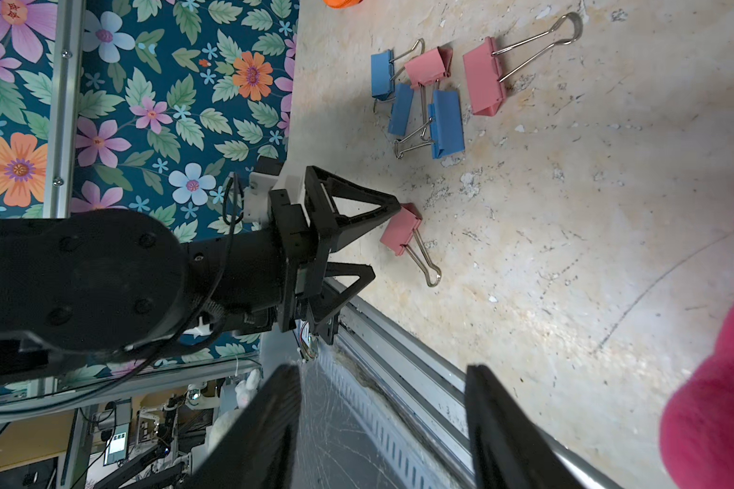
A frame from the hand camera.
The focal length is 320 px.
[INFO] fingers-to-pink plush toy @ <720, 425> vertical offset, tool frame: 1cm down
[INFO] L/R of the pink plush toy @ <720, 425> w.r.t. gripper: right
